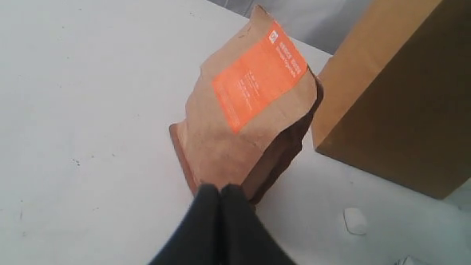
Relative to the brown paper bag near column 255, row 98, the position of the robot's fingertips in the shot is lower.
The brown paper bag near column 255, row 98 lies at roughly 335 mm from the camera.
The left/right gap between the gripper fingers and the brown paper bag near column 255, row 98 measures 33 mm right.
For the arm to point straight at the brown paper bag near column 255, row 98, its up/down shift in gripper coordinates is 38 mm down.
